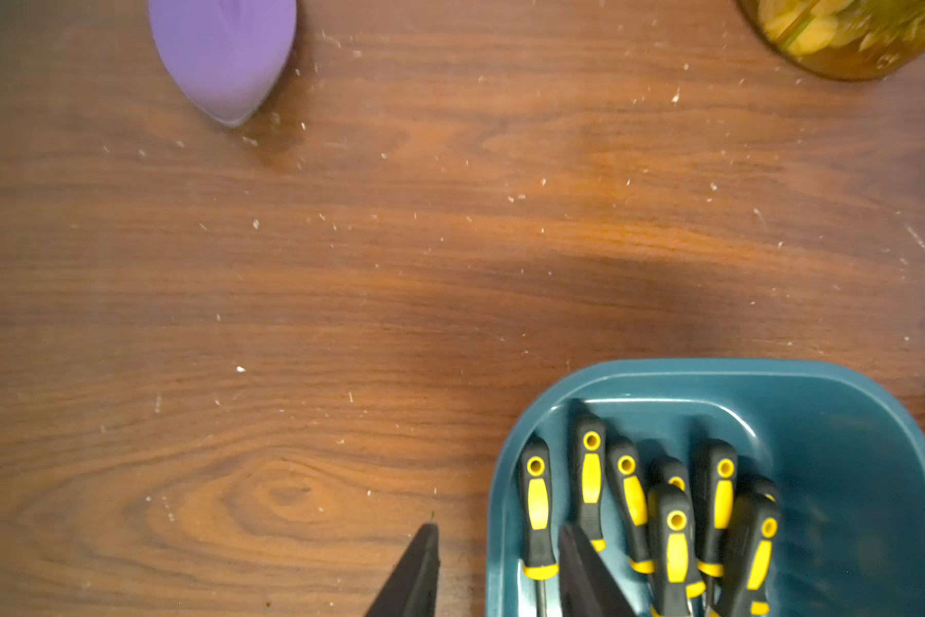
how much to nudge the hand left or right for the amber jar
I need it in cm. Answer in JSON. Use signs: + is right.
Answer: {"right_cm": 19.3}
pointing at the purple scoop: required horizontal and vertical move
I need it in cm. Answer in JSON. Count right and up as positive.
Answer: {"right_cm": -13.9, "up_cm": 13.3}
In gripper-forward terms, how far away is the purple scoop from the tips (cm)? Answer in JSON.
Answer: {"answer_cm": 16.2}
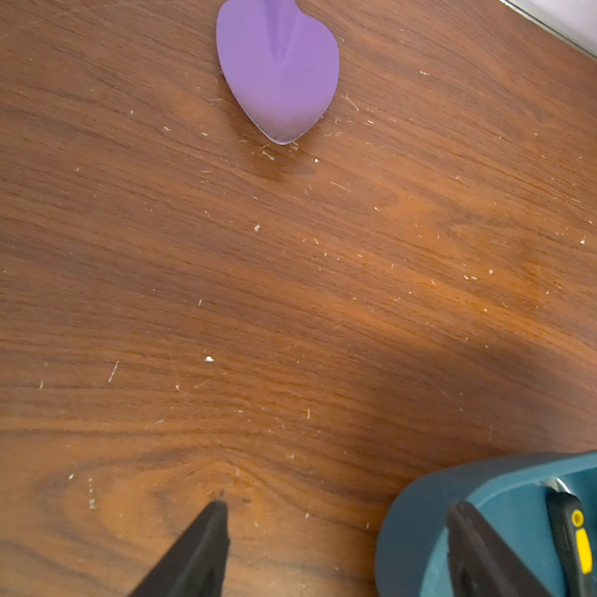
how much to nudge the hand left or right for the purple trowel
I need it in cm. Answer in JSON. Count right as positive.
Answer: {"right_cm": -3.3}
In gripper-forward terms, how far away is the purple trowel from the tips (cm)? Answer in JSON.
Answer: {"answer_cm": 19.1}
